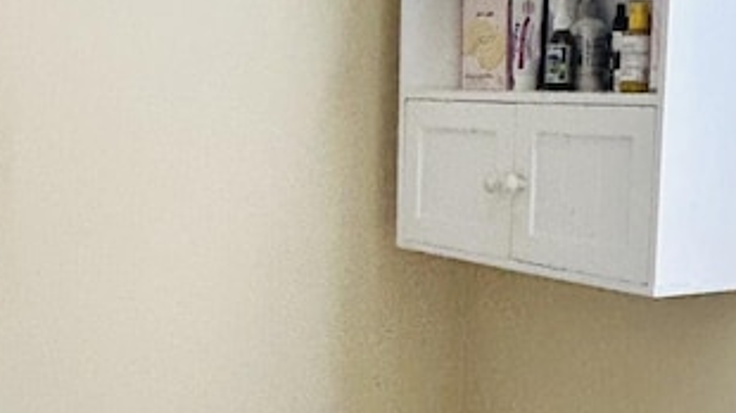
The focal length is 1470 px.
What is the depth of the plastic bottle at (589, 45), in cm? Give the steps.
Edges: (590, 0), (593, 94)
True size ≈ 12.1 cm
Size in pixels = sqrt((593 - 590)^2 + (94 - 0)^2) = 94 px
Distance from the camera = focal length * true size / size in pixels = 1470 * 12.1 / 94 = 189.2 cm
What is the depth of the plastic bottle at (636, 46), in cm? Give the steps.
Edges: (638, 0), (633, 94)
True size ≈ 11.1 cm
Size in pixels = sqrt((638 - 633)^2 + (94 - 0)^2) = 94 px
Distance from the camera = focal length * true size / size in pixels = 1470 * 11.1 / 94 = 173.6 cm
